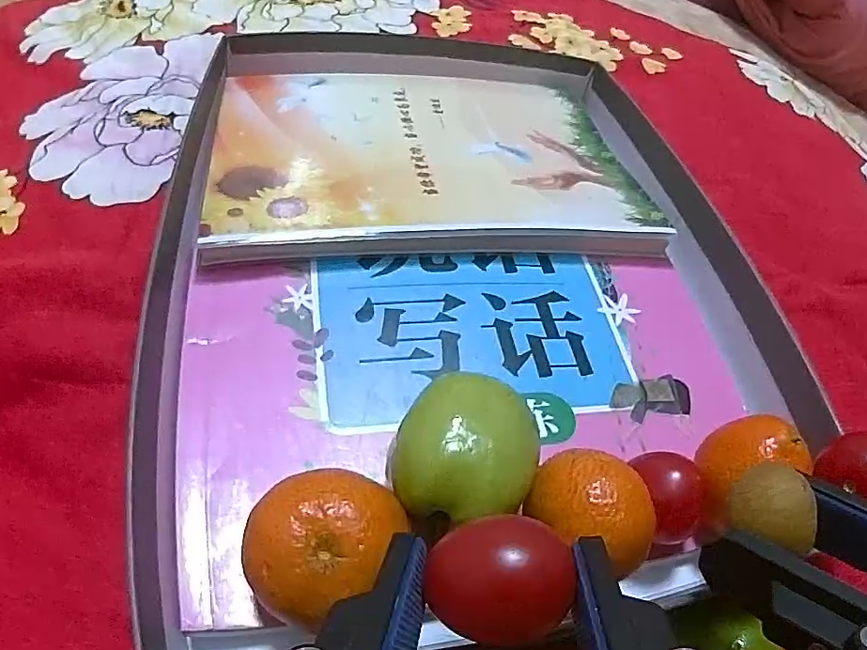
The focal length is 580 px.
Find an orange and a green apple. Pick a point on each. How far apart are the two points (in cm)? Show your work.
Orange: pixel (318, 533), depth ≈ 12.0 cm
Green apple: pixel (465, 453), depth ≈ 13.8 cm
Difference in the image plane ≈ 3.5 cm
Depth difference = 13.8 - 12.0 = 1.8 cm
Straight-line distance = sqrt(difference in the image plane^2 + depth difference^2) = sqrt(3.5^2 + 1.8^2) = 3.9 cm
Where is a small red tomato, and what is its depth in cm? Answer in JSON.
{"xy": [502, 580], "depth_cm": 10.4}
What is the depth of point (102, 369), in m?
0.16
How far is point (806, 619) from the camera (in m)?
0.11
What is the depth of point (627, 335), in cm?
22.5
